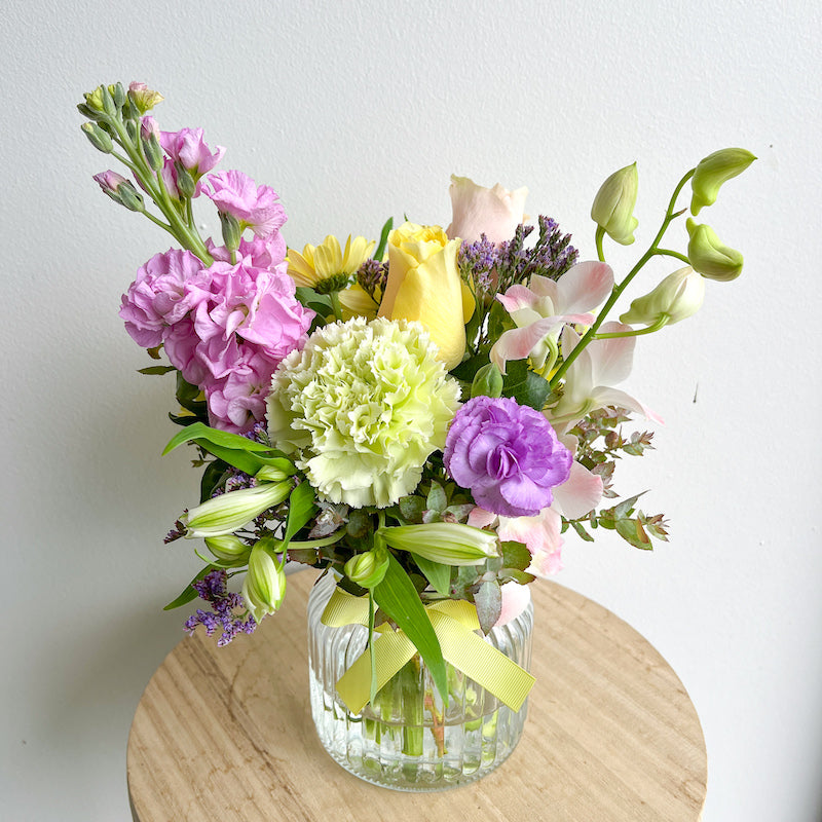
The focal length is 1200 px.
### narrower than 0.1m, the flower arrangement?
No.

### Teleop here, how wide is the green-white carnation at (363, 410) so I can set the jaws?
Approximately 0.076m.

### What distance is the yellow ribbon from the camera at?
Approximately 0.548m.

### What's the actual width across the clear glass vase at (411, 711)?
Approximately 0.104m.

